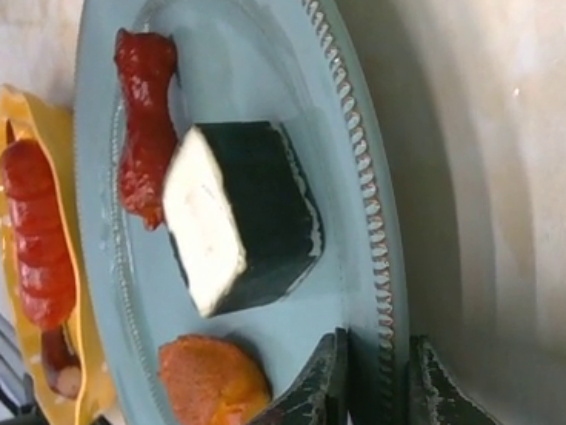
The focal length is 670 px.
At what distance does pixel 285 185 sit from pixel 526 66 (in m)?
0.067

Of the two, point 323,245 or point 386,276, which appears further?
point 323,245

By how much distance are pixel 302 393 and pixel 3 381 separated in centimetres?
68.0

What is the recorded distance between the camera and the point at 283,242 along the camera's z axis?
15.8 cm

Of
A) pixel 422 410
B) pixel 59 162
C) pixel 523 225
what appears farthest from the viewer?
pixel 59 162

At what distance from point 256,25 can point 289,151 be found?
35 mm

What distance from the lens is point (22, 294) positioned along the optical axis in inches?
14.23

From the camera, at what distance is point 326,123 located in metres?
0.143

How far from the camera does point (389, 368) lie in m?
0.124

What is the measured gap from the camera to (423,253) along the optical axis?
0.146m

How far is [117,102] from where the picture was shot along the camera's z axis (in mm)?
267

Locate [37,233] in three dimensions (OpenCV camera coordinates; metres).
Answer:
(-0.118, 0.011, 0.351)

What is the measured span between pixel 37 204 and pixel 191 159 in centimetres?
20.7

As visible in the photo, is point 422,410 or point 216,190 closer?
point 422,410

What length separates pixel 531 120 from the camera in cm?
11.7

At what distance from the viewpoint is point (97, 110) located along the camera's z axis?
0.281 meters

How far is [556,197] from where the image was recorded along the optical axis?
0.113 metres

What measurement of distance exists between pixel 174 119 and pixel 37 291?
166 millimetres

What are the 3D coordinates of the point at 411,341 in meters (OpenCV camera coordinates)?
(0.026, 0.026, 0.134)

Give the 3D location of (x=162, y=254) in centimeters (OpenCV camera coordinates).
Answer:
(-4.4, 1.6, 26.0)

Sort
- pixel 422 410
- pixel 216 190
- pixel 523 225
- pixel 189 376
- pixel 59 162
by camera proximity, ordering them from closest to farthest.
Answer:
1. pixel 422 410
2. pixel 523 225
3. pixel 216 190
4. pixel 189 376
5. pixel 59 162

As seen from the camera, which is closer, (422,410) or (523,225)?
(422,410)
